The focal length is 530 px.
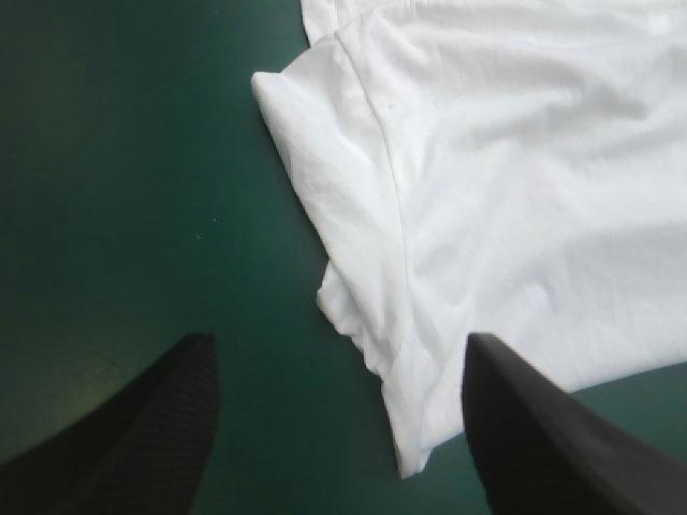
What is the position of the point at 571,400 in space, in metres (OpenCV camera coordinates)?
(0.038, 0.028, 0.089)

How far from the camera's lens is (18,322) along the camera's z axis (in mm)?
302

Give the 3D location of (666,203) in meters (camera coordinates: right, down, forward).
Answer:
(0.192, -0.016, 0.314)

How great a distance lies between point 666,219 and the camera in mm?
313

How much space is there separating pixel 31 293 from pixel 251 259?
12.5cm

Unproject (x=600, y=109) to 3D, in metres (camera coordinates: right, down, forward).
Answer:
(0.157, -0.073, 0.323)

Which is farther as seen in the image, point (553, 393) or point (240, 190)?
point (240, 190)

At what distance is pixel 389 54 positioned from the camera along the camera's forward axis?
0.33 metres

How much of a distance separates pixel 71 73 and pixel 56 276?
123 mm

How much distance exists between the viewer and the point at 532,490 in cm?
8.3

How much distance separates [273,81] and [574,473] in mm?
285

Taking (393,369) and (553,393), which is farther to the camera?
(393,369)

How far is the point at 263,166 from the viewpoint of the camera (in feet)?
1.04

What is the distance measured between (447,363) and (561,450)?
0.762 feet

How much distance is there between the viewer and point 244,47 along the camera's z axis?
12.95 inches

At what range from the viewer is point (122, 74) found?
326 mm

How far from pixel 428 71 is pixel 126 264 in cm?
21.3

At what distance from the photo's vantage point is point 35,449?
0.07m

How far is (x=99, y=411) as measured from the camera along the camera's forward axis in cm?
8.4

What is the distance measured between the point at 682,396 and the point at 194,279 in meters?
0.28

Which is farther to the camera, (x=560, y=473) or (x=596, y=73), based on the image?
(x=596, y=73)
